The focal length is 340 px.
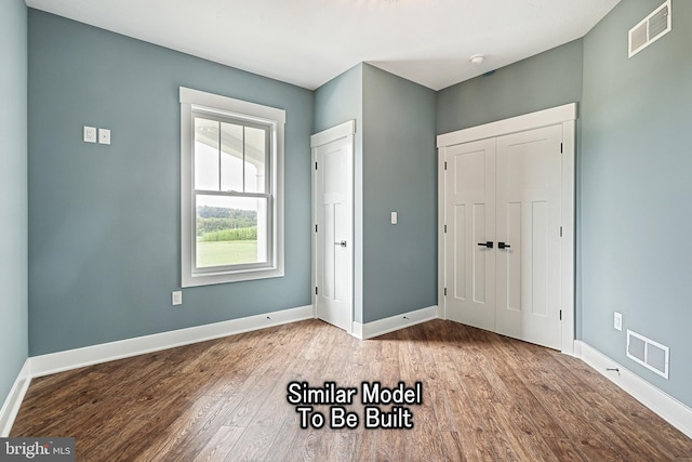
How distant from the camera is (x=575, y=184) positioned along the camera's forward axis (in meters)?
2.92

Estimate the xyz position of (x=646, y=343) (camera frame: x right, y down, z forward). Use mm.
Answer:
(1905, 714, 2178)

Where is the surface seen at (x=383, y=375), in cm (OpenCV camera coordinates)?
(28, 107, 253)

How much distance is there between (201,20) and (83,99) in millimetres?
1118

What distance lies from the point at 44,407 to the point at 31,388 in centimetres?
38

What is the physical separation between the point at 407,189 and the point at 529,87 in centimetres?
149

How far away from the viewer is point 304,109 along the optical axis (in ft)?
13.1

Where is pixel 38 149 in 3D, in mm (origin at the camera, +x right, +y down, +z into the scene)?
(-2265, -597, 2525)

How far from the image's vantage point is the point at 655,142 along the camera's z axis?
2115mm

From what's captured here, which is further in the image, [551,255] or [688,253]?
[551,255]

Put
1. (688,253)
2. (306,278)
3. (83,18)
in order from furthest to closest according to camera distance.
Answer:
1. (306,278)
2. (83,18)
3. (688,253)

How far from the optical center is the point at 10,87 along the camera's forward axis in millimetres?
2053

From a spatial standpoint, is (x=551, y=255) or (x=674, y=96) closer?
(x=674, y=96)

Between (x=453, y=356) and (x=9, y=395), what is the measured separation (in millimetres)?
3006

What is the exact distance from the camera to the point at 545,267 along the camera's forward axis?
3.12 m

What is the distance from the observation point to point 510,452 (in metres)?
1.69

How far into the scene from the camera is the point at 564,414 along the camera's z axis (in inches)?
79.7

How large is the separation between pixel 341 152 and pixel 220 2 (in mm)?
1660

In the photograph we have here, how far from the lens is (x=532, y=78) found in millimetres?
3201

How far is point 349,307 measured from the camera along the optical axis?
3.52 m

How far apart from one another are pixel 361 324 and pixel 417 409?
1.31 meters

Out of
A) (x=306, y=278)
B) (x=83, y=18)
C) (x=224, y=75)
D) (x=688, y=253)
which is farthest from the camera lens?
(x=306, y=278)
